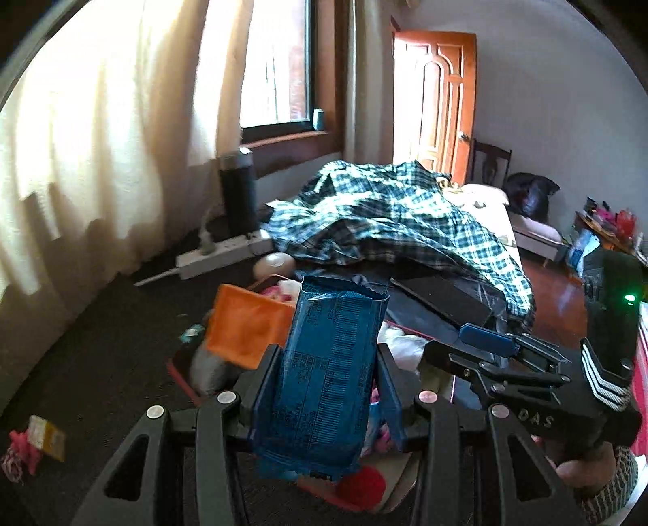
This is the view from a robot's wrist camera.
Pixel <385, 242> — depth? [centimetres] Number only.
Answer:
40.0
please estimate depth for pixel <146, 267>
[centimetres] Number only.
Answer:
42.3
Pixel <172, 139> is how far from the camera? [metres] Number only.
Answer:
0.349
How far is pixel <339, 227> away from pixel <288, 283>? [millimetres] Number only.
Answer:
219
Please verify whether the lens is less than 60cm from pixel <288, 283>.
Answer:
yep
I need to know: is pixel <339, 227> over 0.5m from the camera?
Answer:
nope
